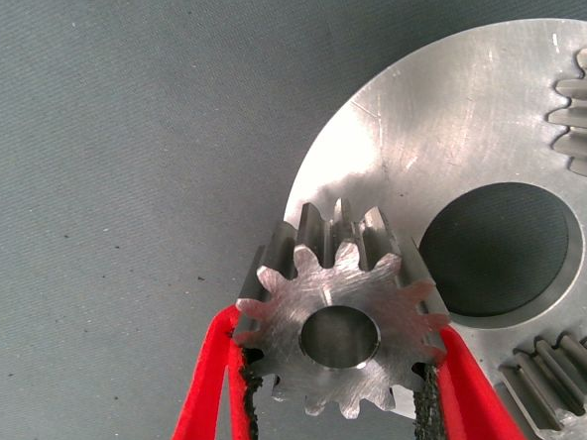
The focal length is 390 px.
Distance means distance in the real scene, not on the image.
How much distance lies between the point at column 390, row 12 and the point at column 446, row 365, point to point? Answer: 9.0 centimeters
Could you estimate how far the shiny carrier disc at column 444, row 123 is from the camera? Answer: 10.6 centimeters
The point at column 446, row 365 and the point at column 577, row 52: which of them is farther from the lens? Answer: The point at column 577, row 52
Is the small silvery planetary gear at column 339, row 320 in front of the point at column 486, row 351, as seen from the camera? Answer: Yep
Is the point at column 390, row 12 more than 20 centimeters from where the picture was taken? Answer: Nope
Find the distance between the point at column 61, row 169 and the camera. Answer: 12.6 centimeters
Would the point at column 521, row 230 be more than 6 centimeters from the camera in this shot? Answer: Yep
